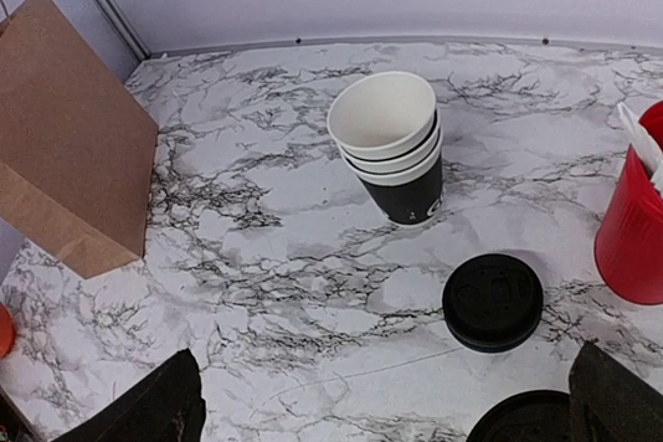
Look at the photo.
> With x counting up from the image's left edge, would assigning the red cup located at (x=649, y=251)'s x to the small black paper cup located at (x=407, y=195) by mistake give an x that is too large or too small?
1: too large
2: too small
1
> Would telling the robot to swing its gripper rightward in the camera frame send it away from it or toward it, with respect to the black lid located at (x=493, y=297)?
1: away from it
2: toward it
2
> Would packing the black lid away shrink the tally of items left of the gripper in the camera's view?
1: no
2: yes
1
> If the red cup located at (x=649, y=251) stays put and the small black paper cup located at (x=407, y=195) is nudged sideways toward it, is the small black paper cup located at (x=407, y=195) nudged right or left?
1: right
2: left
1
